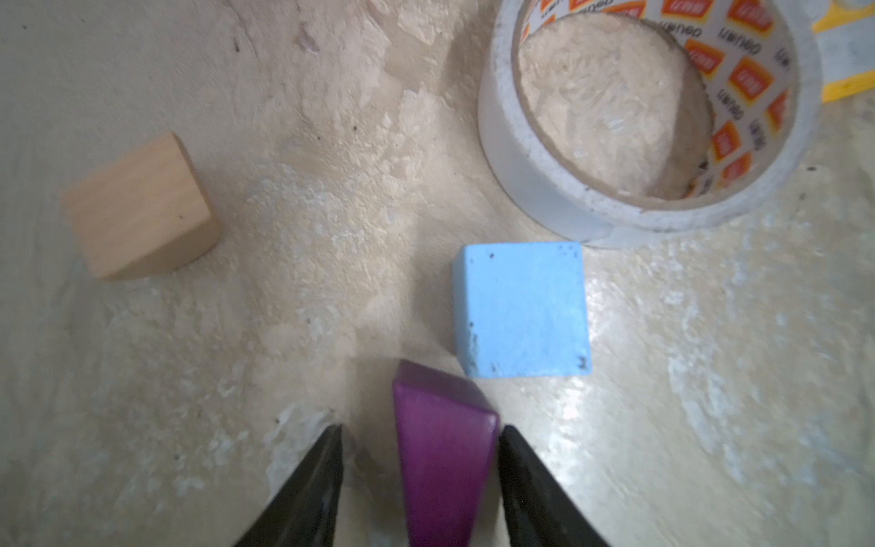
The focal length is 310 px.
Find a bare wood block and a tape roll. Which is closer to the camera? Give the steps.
Bare wood block: at (137, 208), depth ≈ 8.2 cm
Tape roll: at (639, 118), depth ≈ 10.6 cm
Depths: 8.2 < 10.6
Closer to the camera: bare wood block
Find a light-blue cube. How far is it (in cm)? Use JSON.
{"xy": [520, 309], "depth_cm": 7.5}
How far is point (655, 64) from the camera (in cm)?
10.8
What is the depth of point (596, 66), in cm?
10.7
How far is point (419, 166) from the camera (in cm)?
10.4
